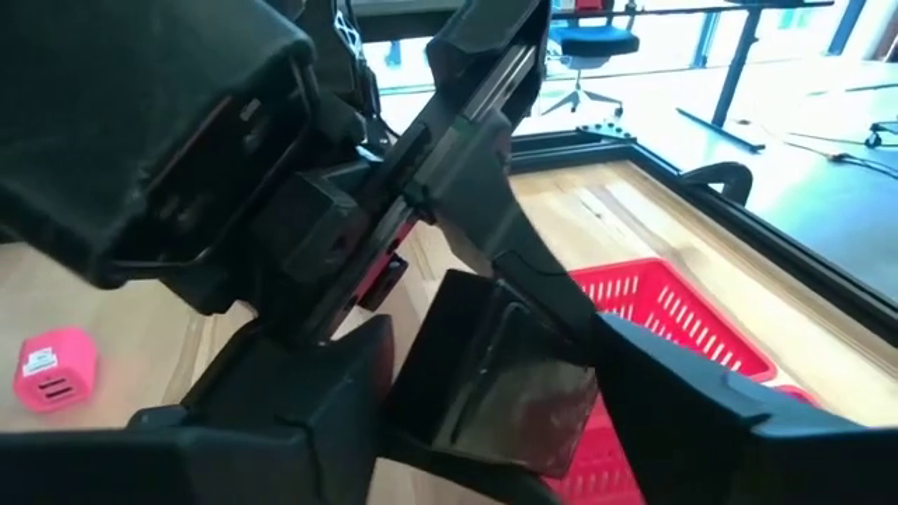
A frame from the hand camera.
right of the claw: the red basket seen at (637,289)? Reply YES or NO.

YES.

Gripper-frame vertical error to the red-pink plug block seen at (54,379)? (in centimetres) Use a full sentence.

For the arm to point straight at the red-pink plug block seen at (54,379), its up/down shift in the gripper's frame is 12.0 cm down.

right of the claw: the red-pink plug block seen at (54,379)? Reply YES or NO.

NO.

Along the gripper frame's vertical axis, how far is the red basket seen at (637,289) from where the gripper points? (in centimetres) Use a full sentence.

The up/down offset of the red basket seen at (637,289) from the tool axis, in the gripper frame, is 9.0 cm down.

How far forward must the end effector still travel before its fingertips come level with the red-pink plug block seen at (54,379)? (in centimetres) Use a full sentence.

For the fingertips to be even with the red-pink plug block seen at (54,379), the arm must advance 14.1 cm.

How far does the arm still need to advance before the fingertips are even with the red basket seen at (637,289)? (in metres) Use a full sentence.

The red basket seen at (637,289) lies ahead of the gripper tips, along the gripper axis, by 0.213 m.

